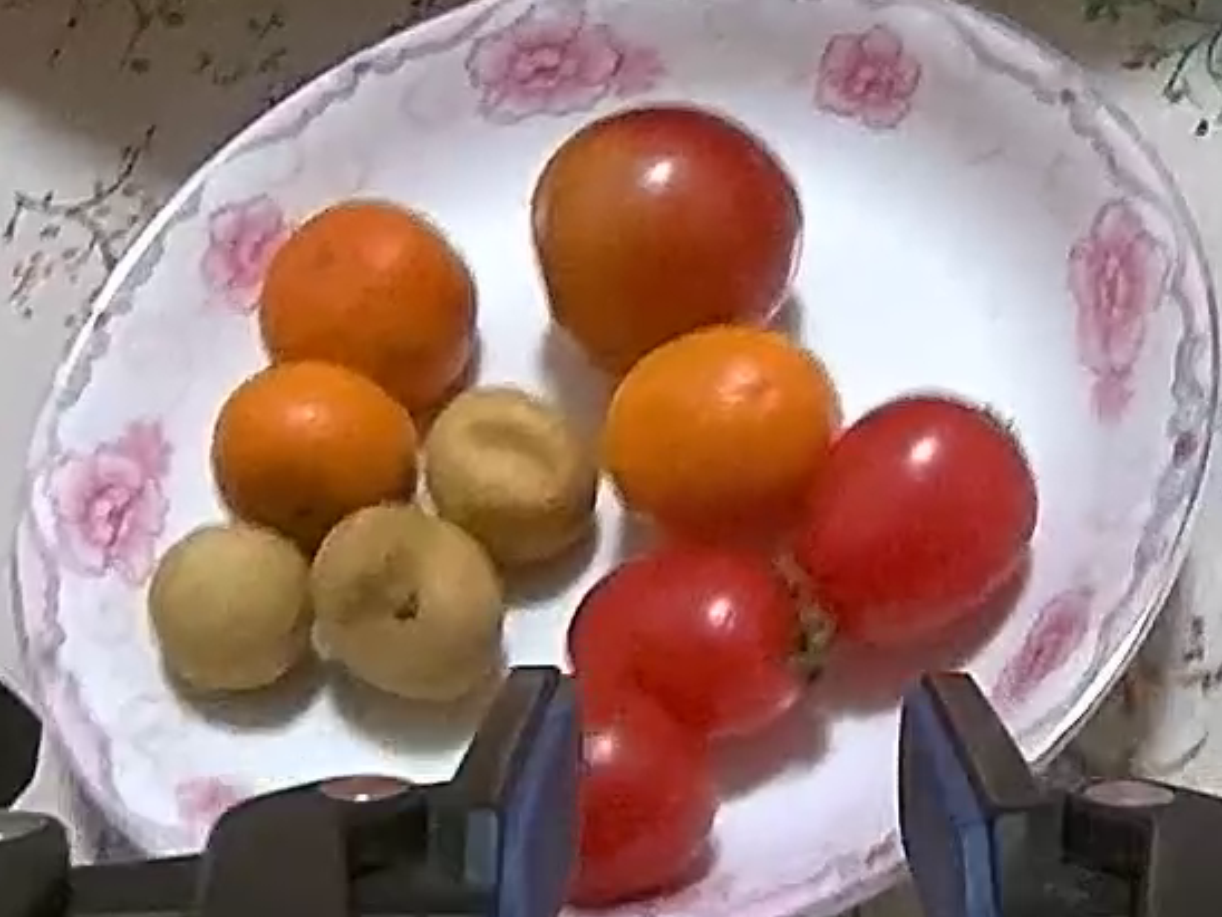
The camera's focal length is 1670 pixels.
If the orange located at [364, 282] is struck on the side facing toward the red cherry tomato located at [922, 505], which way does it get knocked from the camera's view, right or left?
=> Left.
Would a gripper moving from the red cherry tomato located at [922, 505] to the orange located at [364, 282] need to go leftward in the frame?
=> Yes.
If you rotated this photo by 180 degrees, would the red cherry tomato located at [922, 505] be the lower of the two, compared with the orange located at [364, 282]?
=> No.
